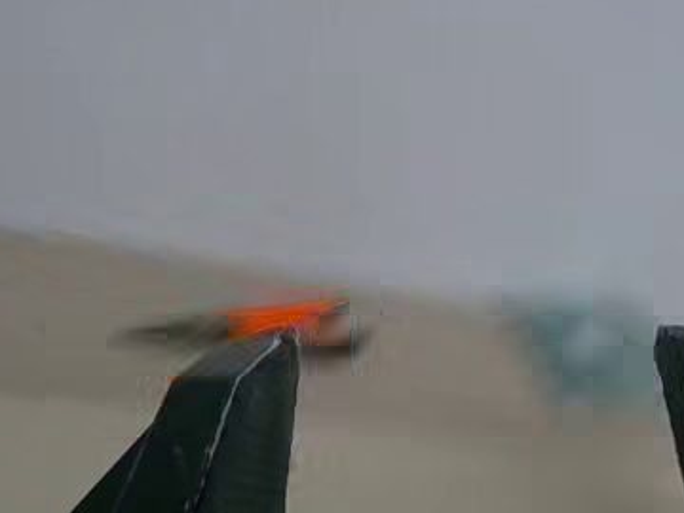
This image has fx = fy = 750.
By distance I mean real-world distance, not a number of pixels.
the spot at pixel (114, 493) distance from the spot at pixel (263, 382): 23 millimetres
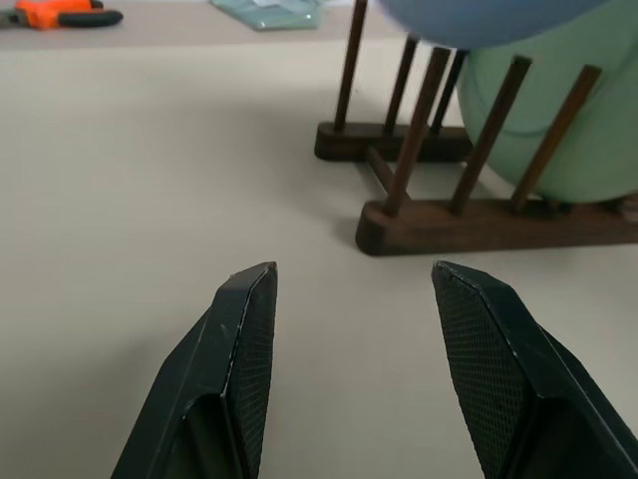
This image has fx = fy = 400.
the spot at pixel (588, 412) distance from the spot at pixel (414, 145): 135 millimetres
